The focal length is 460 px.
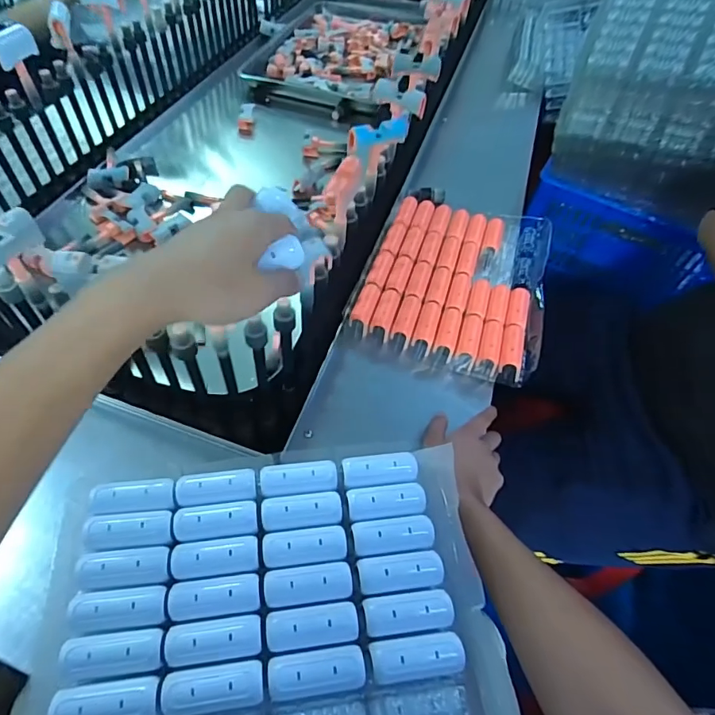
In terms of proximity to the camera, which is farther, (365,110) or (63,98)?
(365,110)

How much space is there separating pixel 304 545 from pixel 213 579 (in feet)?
0.276

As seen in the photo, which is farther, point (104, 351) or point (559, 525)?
point (559, 525)

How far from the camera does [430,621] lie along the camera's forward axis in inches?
15.71

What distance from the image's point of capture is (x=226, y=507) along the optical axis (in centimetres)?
43.7

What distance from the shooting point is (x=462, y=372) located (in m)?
0.683

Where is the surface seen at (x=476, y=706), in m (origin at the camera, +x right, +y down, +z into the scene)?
(0.093, 0.280, 0.387)

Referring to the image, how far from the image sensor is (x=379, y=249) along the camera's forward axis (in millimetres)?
782

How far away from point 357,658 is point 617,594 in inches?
44.63

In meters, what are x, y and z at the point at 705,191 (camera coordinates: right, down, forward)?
(0.687, -0.333, 0.953)

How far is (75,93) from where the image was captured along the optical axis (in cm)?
81.8

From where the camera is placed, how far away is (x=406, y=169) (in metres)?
0.935

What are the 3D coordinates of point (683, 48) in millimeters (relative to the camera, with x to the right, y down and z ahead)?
(569, -544, 830)

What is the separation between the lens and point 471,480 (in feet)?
1.745

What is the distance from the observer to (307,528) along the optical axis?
428mm

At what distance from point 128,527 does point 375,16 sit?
67.02 inches

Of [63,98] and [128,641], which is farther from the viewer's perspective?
[63,98]

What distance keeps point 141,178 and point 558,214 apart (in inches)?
37.90

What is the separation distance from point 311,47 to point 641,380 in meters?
1.227

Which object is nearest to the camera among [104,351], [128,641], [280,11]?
[104,351]

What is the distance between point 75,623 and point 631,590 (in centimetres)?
128.0

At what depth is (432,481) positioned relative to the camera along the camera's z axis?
0.471m

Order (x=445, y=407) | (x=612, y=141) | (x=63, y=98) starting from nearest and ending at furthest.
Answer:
(x=445, y=407) → (x=63, y=98) → (x=612, y=141)
